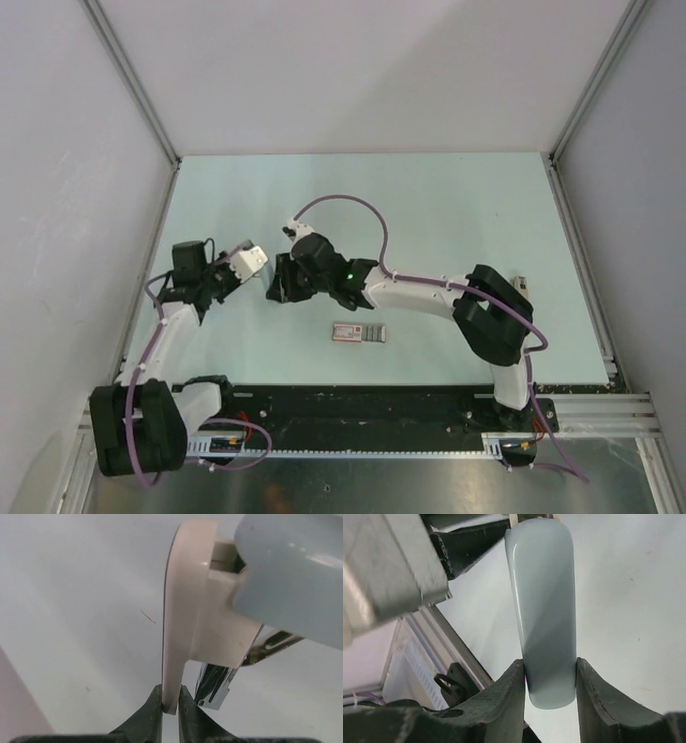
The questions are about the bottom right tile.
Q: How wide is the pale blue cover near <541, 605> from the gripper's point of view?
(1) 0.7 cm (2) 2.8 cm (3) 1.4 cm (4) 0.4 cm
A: (2) 2.8 cm
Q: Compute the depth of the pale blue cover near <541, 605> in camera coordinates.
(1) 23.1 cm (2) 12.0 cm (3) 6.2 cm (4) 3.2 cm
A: (2) 12.0 cm
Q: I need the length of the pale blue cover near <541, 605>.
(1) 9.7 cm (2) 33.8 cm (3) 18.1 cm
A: (1) 9.7 cm
